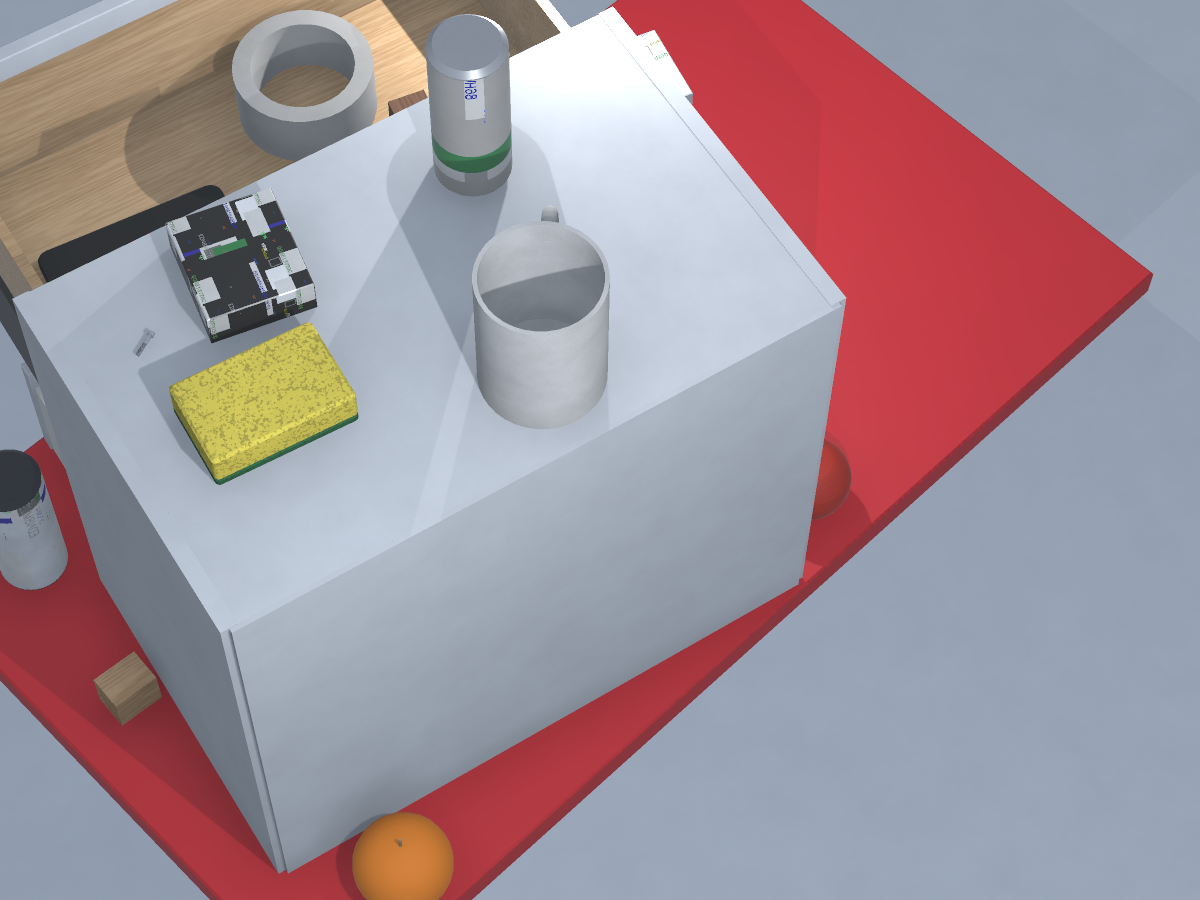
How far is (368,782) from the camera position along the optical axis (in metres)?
1.99

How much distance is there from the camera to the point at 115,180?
2.02 meters

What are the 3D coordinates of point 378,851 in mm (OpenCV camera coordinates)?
(-158, 286, 1977)

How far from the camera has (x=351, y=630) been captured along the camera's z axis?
178.5cm

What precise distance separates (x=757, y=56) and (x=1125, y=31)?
3.654 ft

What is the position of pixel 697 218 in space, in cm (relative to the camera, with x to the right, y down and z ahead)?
(6.5, -15.5, 185.5)

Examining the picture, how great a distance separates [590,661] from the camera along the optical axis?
2.05 meters

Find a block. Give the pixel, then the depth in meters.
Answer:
(127, 688), 2.074 meters

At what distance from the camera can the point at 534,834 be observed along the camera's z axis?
81.35 inches

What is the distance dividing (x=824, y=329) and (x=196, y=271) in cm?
41.3

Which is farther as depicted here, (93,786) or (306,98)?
(93,786)

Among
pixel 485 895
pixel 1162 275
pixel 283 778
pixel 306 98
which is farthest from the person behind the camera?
pixel 1162 275

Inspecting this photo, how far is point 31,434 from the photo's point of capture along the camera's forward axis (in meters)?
3.10

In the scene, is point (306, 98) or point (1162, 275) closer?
point (306, 98)

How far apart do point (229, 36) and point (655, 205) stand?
1.264 feet

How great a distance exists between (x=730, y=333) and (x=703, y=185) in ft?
0.39

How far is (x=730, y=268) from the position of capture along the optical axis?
1.83 meters

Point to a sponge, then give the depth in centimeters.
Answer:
[264, 403], 174.4 centimeters

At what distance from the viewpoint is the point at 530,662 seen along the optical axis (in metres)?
1.99
